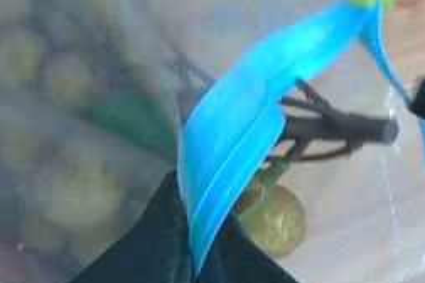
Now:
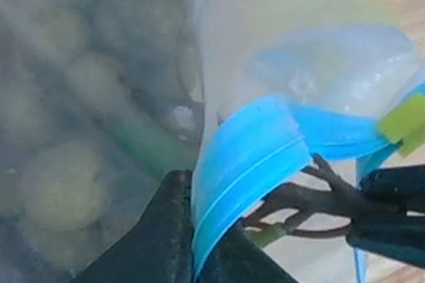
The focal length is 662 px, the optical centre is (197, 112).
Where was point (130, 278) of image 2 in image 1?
on the gripper
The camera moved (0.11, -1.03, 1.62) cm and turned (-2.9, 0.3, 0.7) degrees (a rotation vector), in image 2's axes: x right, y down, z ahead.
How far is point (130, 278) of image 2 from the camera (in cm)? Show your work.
In image 1: it moves with the camera, so can't triangulate
Depth by eye ~ 8.8 cm
